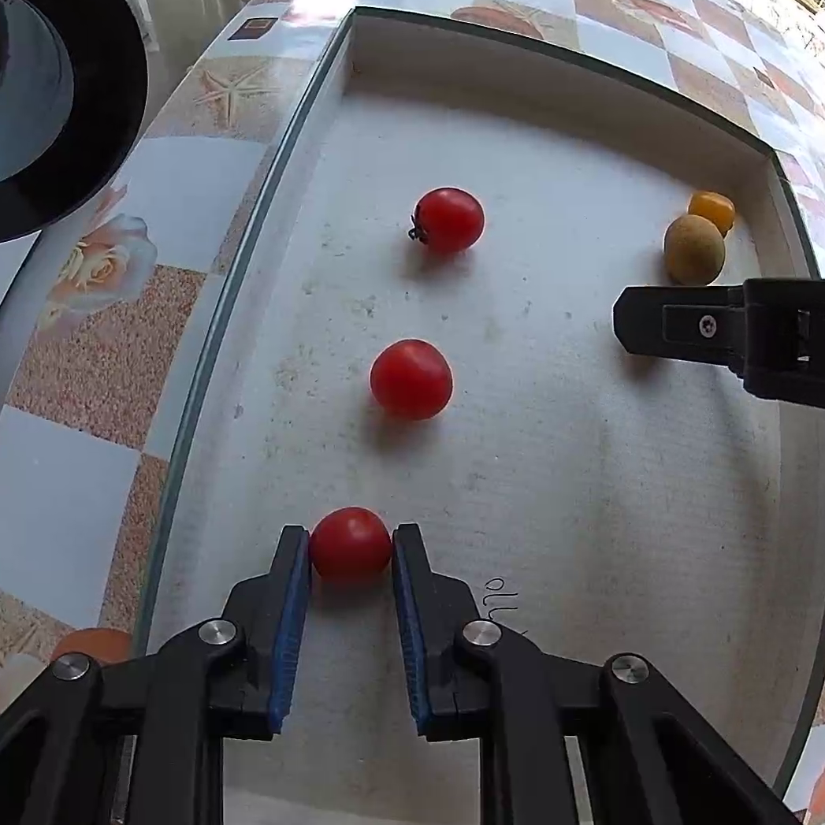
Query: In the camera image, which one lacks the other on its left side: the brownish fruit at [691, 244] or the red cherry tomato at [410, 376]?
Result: the red cherry tomato
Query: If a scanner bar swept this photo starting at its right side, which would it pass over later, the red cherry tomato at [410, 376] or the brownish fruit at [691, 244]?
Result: the red cherry tomato
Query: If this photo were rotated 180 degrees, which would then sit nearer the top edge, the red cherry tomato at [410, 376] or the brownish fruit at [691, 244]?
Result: the red cherry tomato
